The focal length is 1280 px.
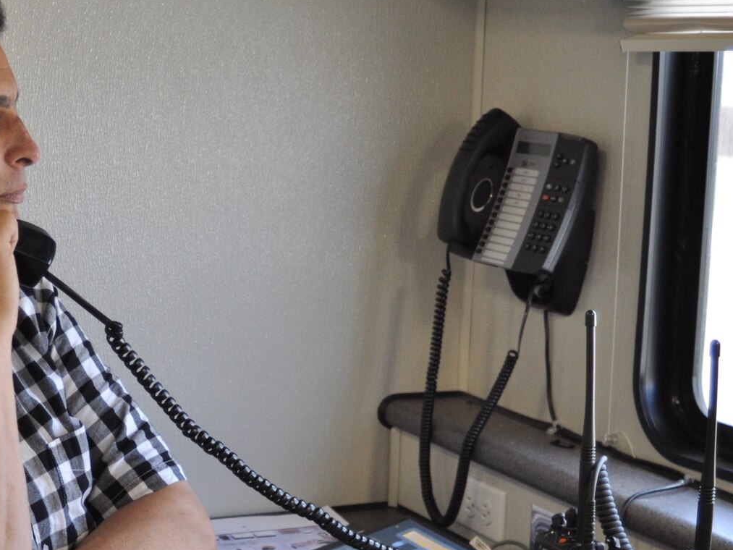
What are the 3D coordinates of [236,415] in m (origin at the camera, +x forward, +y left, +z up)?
(2.25, 0.23, -0.25)

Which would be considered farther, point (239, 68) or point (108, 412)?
point (239, 68)

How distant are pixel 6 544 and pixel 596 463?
2.38ft

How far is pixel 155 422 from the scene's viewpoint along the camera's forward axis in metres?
2.19

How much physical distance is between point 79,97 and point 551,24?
2.61 ft

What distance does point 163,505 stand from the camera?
5.44ft

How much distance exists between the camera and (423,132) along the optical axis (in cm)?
236

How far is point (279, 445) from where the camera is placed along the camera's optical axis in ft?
7.56

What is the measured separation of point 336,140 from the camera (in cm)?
228

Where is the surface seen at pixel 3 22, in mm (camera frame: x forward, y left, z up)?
(1594, 457, 318)

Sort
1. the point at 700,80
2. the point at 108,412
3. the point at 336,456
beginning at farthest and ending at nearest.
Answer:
the point at 336,456 → the point at 700,80 → the point at 108,412

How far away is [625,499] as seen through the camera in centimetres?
187

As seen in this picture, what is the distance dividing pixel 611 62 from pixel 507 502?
728 millimetres

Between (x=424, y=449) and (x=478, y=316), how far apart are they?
0.96ft

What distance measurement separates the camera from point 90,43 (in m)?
2.05

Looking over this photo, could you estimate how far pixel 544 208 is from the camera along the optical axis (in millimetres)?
2120

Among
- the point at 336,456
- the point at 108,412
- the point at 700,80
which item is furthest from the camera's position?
the point at 336,456

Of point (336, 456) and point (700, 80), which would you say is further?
point (336, 456)

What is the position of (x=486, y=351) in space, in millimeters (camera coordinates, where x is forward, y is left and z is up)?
(2386, -220, -142)

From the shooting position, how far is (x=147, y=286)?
215cm

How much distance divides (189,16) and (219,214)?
1.10 feet

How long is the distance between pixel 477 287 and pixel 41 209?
82 cm
